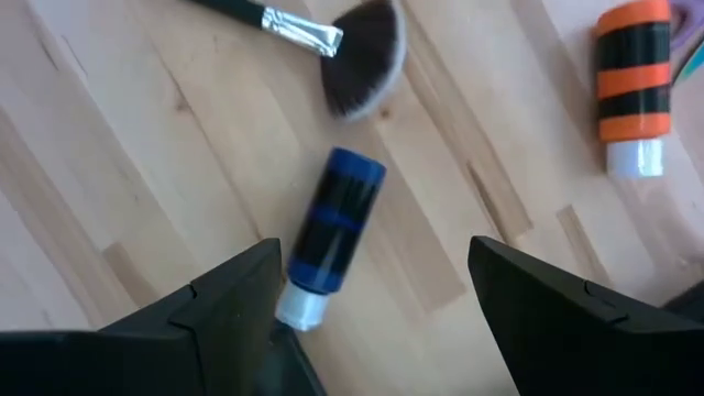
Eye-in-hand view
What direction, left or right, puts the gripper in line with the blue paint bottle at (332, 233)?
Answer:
left
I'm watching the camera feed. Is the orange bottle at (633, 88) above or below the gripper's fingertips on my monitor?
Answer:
In the camera image, the orange bottle at (633, 88) is above the gripper's fingertips.
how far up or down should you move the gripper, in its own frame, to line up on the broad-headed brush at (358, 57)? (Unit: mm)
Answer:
Move 58 mm up.
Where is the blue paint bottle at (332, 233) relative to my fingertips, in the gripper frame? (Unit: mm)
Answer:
Move 20 mm left, 29 mm down and 75 mm forward.
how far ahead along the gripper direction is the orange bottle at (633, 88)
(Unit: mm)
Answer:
115 mm more.
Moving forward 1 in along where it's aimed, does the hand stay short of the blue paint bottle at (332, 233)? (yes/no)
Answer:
yes
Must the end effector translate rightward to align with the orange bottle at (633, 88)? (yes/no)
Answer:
yes
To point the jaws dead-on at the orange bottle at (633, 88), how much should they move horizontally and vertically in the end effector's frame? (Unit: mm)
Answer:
To line the gripper up with the orange bottle at (633, 88) in its own frame, it should move 150 mm right and 42 mm up.
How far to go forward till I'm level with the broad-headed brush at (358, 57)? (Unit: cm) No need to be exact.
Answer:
About 13 cm along the axis.
